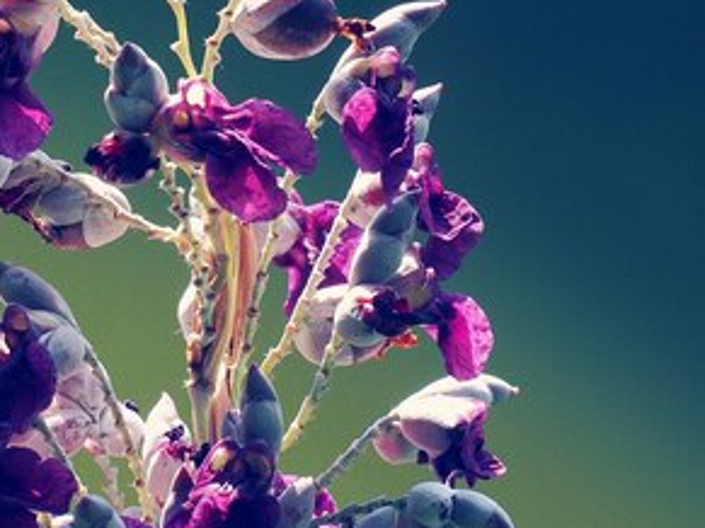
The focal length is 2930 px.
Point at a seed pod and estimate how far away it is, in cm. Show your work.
Pixel: (287, 18)
Edge pixels: (231, 23), (335, 15)
Span in the image = √((335 - 231)² + (23 - 15)²) = 104 px
Actual span ≈ 1.2 cm
Distance = focal length × actual span / span in the image = 2930 × 1.2 / 104 = 33.8 cm
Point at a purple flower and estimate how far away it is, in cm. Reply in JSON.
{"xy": [10, 42], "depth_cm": 32.7}
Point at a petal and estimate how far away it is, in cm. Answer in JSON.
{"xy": [1, 107], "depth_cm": 32.3}
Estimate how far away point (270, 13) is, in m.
0.328
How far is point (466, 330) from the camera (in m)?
0.338
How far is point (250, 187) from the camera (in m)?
0.314
